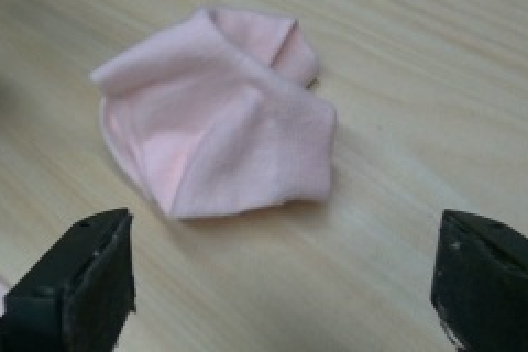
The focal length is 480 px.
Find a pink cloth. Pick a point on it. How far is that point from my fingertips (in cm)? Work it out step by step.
Where the fingertips would meet: pixel (279, 238), depth ≈ 11.2 cm
Pink cloth: pixel (216, 126), depth ≈ 16.4 cm
Forward = object depth - fingertip depth = 16.4 - 11.2 = 5.2 cm
Right of the fingertips ≈ -1.7 cm
Down from the fingertips ≈ -3.5 cm
Straight-line distance = √(forward² + right² + down²) = √(5.2² + (-1.7)² + (-3.5)²) = 6.5 cm
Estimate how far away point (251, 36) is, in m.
0.191
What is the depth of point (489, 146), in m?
0.170
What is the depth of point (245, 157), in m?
0.160
